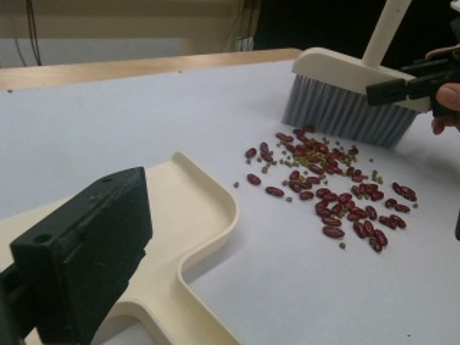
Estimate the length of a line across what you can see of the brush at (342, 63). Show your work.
Physical size ≈ 12.5 cm
Opposite edges: (300, 55), (413, 77)
Size in the image = √((413 − 300)² + (77 − 55)²) = 115 px
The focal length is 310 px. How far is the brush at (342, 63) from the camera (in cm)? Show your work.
Depth = focal length × physical size / size in the image = 310 × 12.5 / 115 = 33.7 cm
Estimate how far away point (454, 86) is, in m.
0.300
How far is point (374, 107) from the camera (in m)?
0.365
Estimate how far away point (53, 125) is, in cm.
29.0
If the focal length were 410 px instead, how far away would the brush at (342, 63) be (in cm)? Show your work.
Depth = focal length × physical size / size in the image = 410 × 12.5 / 115 = 44.6 cm
